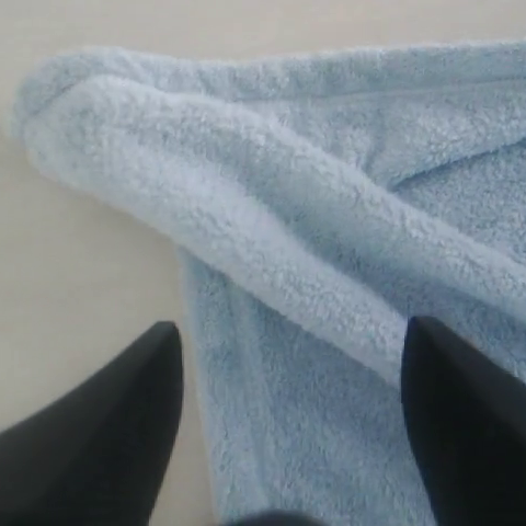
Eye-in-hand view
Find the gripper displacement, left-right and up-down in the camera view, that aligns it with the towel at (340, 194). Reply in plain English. 0.016 m to the right and 0.016 m up in the end effector's frame.
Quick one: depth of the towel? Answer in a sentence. It's 0.204 m away.
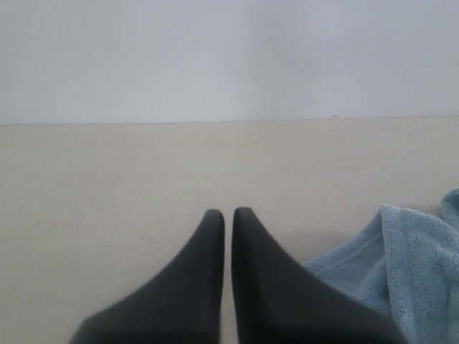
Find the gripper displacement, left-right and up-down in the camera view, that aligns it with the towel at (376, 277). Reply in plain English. 0.149 m to the right and 0.171 m down in the end effector's frame.
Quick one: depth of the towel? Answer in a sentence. It's 0.362 m away.
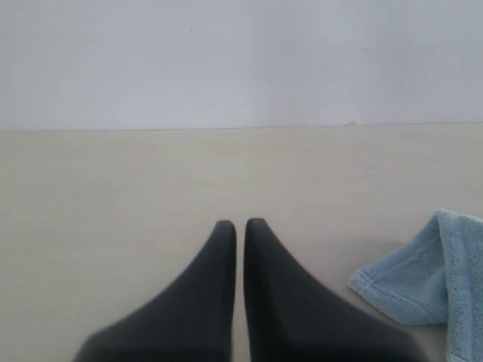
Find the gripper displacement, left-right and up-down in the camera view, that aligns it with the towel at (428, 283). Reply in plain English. 0.184 m to the right and 0.168 m down in the end effector's frame.
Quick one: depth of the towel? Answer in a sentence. It's 0.371 m away.
